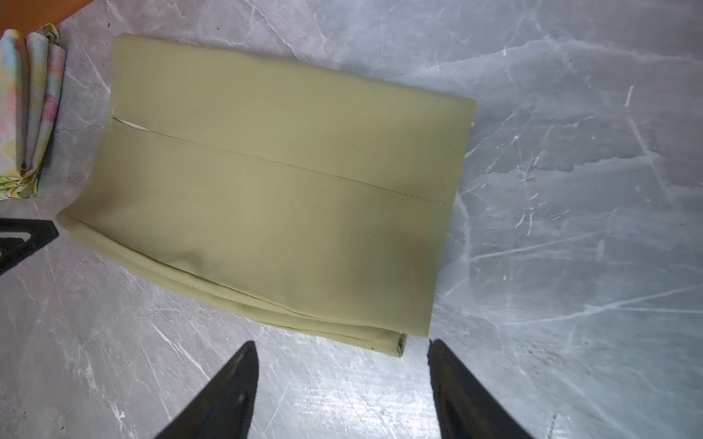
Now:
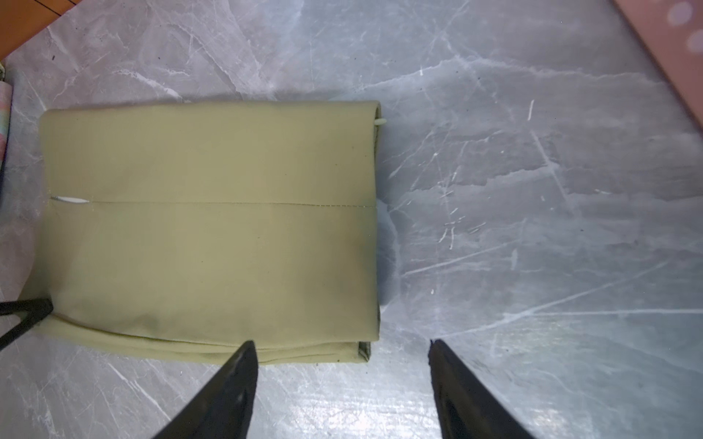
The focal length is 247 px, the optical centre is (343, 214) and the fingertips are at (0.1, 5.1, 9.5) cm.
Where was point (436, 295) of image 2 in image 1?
[509, 281]
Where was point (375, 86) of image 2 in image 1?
[452, 64]
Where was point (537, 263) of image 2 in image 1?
[627, 256]
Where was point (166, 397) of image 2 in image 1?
[210, 362]
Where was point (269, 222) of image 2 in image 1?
[333, 196]
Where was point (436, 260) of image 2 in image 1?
[510, 246]
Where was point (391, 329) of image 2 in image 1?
[456, 313]
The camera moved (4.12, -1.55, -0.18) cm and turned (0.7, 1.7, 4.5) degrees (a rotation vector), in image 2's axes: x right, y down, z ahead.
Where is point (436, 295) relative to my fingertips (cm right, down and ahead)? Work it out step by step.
Match in image 1: (509, 281)
Lens distortion: small
Without the rotation = (509, 281) rotated by (-0.7, -1.7, -4.5) degrees = (504, 270)
Shift in x = 504 - 436 = 68 px
Pixels from centre = 504 - 343 = 161 px
Depth = (focal length * move right - pixels from centre * move ahead) / shift = (247 * 4.12 - 161 * (-0.18)) / 68 = (1017.64 - (-28.98)) / 68 = 1046.62 / 68 = 15.4 cm
Right of the camera ~ 5.8 cm
Down from the camera ~ 4.7 cm
Offset = (right, down, depth) - fingertips = (5.8, 4.7, 15.4) - (0.1, 5.1, 9.5) = (5.7, -0.4, 5.9) cm
If I closed now, would that point be between the fingertips? no
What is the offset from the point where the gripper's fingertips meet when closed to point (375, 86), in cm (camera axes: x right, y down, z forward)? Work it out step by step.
Match in image 1: (452, 64)
Lens distortion: small
Without the rotation = (452, 64) rotated by (-0.7, -1.7, -4.5) degrees = (431, 62)
Shift in x = 431 - 375 = 56 px
Pixels from centre = 431 - 343 = 88 px
Depth = (focal length * move right - pixels from centre * move ahead) / shift = (247 * 4.12 - 88 * (-0.18)) / 56 = (1017.64 - (-15.84)) / 56 = 1033.48 / 56 = 18.5 cm
Right of the camera ~ 2.4 cm
Down from the camera ~ -9.0 cm
Offset = (right, down, depth) - fingertips = (2.4, -9.0, 18.5) - (0.1, 5.1, 9.5) = (2.3, -14.1, 9.0) cm
If I closed now, would that point be between the fingertips? no
